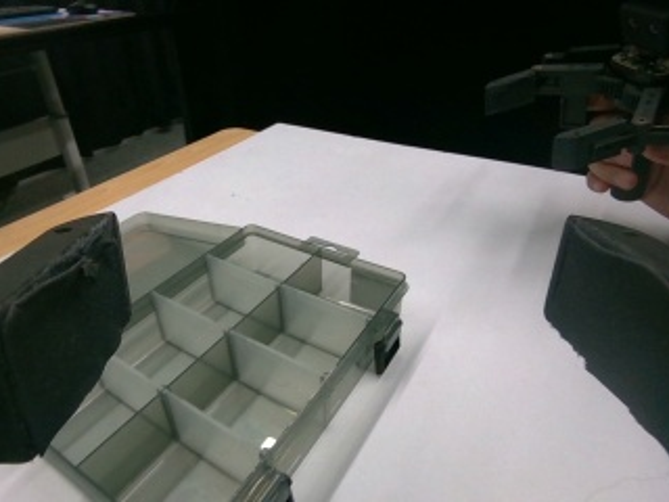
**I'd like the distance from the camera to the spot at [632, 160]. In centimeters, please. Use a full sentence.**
The image puts the spot at [632, 160] at a depth of 35.2 cm.

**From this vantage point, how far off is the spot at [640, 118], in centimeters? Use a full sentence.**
The z-distance from the camera to the spot at [640, 118] is 28.4 cm.

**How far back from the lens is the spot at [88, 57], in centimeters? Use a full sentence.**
The estimated depth of the spot at [88, 57] from the camera is 220.7 cm.

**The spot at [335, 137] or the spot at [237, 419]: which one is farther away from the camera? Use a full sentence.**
Of the spot at [335, 137] and the spot at [237, 419], the one farther from the camera is the spot at [335, 137].

